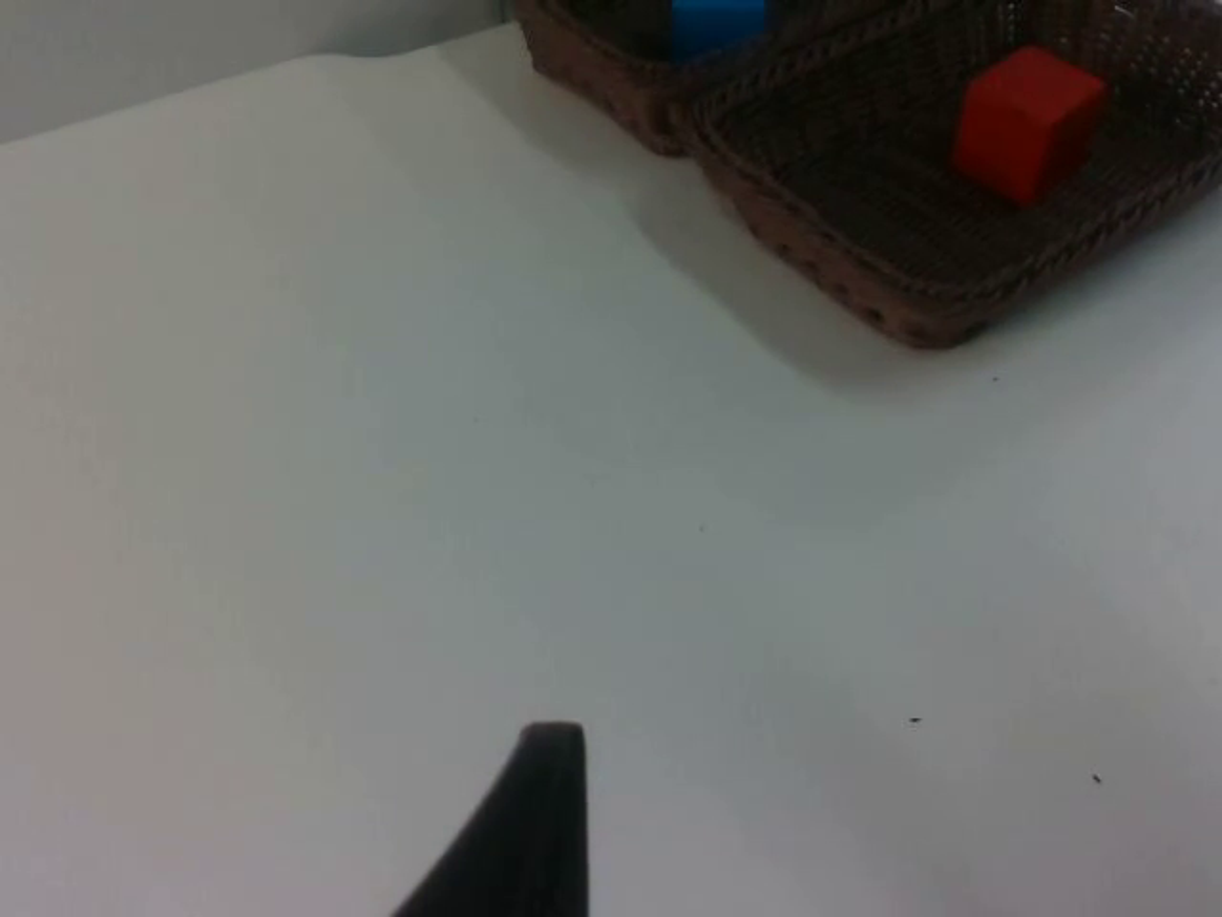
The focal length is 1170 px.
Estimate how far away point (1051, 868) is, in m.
0.394
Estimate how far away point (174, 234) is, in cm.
61.8
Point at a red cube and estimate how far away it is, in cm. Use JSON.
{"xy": [1028, 121], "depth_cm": 56.1}
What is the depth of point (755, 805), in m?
0.410
